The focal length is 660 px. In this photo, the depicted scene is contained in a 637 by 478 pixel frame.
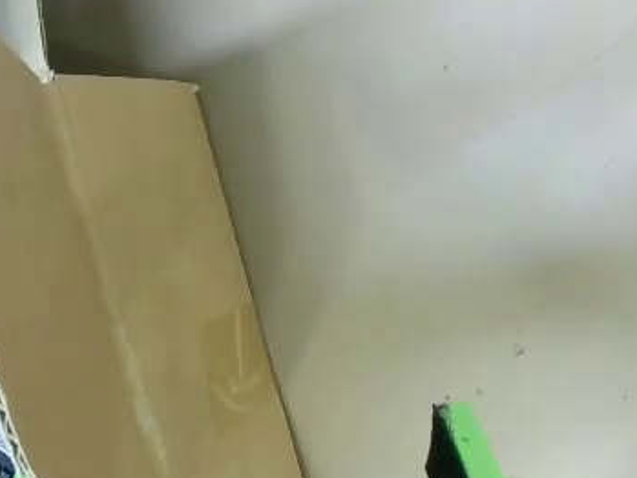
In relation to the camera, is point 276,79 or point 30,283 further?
point 276,79

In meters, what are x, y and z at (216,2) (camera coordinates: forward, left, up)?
(0.296, 0.046, 0.113)

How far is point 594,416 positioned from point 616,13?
16.7cm

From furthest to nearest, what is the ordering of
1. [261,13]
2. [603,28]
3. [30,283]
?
[261,13], [603,28], [30,283]

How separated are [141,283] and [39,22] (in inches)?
4.19

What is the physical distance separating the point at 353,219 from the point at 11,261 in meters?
0.17

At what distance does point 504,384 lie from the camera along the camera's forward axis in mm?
277

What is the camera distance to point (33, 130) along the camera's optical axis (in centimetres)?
18.7

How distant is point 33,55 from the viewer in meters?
0.22

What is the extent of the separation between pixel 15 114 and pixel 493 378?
218 millimetres

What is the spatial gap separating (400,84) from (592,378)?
0.489 ft

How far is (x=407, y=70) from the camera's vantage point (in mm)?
270

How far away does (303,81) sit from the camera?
287 millimetres

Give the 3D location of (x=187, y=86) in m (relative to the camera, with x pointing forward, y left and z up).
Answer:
(0.300, 0.061, 0.072)

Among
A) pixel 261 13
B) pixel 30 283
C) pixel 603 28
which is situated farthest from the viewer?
pixel 261 13

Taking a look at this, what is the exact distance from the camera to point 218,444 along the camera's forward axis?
0.26 m

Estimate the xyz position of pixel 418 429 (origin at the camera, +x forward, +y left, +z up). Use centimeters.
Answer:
(29.5, -4.8, -8.8)

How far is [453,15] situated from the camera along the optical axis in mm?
258

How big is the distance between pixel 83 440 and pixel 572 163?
20.6 centimetres

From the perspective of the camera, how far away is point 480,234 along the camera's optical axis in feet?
0.89

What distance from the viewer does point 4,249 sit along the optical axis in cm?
15.0
